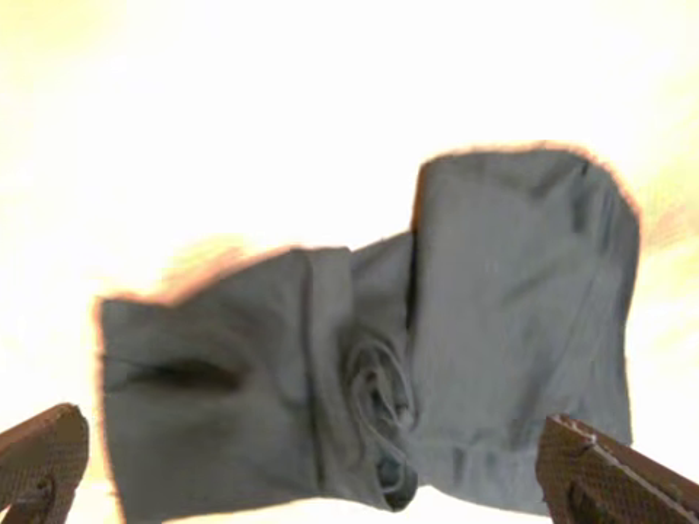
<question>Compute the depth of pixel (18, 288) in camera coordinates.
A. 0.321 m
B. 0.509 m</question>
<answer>A</answer>
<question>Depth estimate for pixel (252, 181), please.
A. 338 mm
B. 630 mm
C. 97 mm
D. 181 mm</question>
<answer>A</answer>
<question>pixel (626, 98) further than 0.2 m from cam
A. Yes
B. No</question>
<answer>A</answer>
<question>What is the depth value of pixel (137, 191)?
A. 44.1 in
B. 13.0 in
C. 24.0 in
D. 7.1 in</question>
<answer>B</answer>
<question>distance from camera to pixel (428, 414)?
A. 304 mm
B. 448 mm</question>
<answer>A</answer>
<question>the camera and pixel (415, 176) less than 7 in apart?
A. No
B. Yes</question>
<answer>A</answer>
